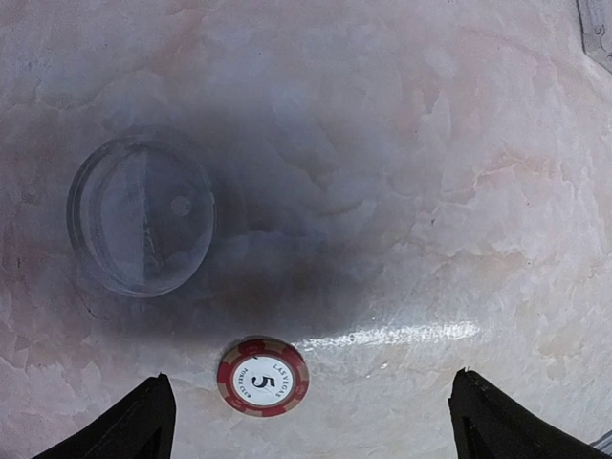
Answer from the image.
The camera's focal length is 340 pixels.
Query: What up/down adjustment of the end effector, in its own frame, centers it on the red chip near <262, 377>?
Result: down 2.9 centimetres
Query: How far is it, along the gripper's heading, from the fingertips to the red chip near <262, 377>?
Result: 3.1 centimetres
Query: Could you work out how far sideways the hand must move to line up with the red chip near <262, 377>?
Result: left 2.0 centimetres
